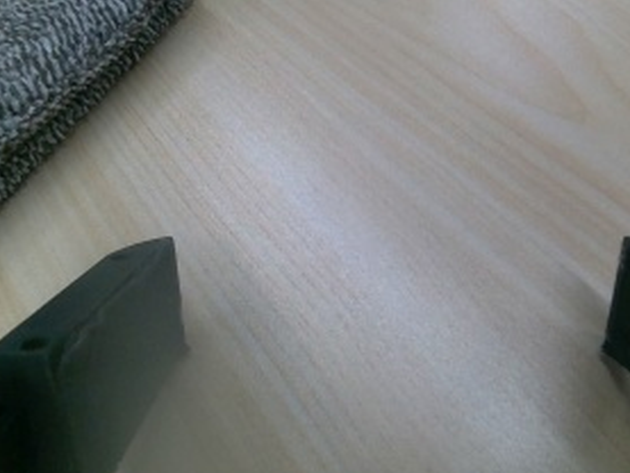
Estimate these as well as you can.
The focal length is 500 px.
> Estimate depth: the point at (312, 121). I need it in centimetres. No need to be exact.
Roughly 13 cm.
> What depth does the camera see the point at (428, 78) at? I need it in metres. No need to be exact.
Approximately 0.13 m.
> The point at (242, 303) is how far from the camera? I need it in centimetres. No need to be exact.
The depth is 11 cm.
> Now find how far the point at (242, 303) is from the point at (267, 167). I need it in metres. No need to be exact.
My estimate is 0.04 m.
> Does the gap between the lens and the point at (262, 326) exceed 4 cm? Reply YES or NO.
YES
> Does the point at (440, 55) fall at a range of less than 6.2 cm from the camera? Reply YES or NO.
NO
